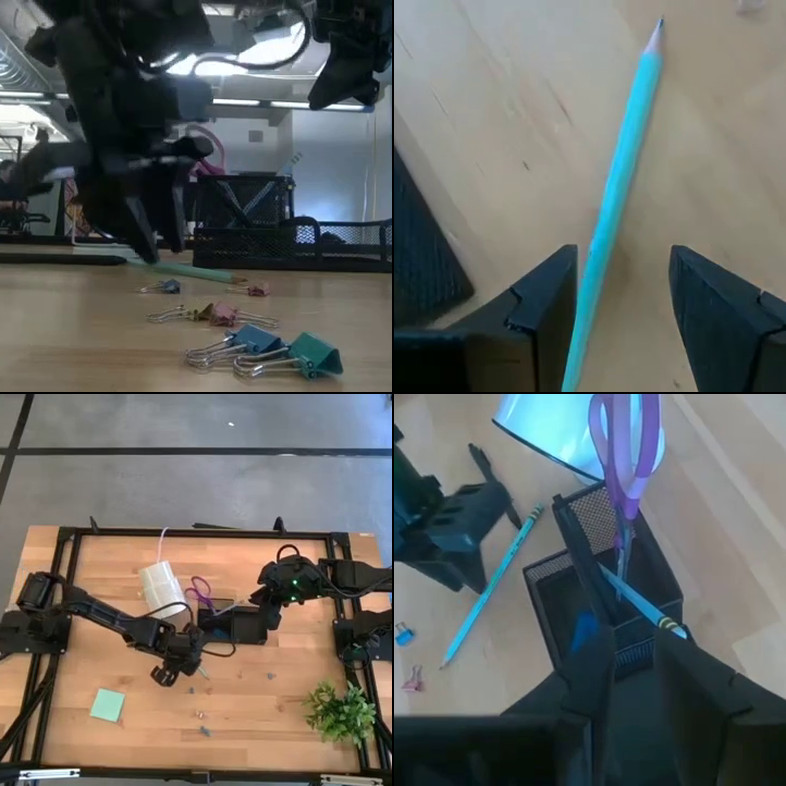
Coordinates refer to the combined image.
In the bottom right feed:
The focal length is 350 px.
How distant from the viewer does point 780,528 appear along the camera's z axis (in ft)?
0.990

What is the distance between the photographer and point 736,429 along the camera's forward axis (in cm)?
35.0

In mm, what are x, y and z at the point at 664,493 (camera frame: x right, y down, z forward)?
(73, -94, 343)

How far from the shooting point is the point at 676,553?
31.6 centimetres

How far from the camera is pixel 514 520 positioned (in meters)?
0.372

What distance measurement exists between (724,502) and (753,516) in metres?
0.030

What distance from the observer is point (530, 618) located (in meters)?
0.327

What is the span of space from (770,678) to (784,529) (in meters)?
0.131

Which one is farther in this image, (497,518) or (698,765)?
(497,518)

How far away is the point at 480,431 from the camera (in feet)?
1.441

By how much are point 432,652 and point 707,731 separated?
0.321m

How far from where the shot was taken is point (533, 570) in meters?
0.302

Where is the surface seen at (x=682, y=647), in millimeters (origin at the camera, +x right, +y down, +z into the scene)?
(23, 14, 88)

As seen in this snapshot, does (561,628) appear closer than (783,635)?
No

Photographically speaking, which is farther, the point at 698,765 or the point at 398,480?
the point at 398,480

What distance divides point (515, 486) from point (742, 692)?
37.1 centimetres

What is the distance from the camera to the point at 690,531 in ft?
1.052
